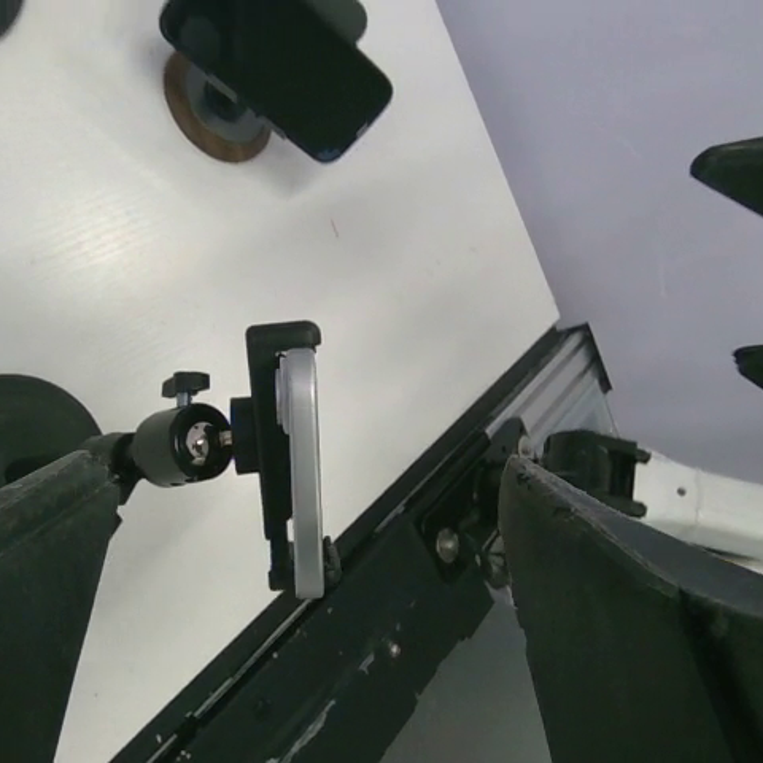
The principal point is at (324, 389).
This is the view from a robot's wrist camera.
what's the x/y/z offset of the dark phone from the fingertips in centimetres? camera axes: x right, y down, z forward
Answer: (-3.2, -23.5, 28.7)
